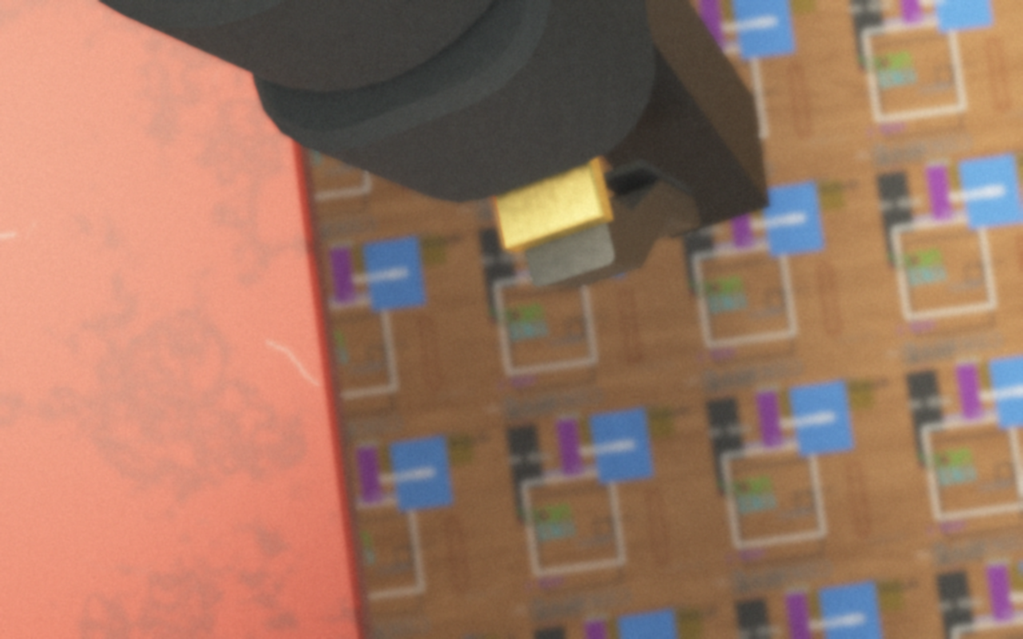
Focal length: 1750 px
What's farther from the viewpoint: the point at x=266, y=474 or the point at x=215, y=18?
The point at x=266, y=474
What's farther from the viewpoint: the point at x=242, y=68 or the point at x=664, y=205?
The point at x=664, y=205
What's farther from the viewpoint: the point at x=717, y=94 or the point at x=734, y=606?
The point at x=734, y=606
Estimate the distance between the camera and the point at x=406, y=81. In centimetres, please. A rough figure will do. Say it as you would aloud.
Twenty-eight centimetres
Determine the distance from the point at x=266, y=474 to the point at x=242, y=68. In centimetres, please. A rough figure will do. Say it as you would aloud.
Twenty-three centimetres
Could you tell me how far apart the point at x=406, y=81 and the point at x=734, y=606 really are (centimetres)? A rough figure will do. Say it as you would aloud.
One hundred eight centimetres
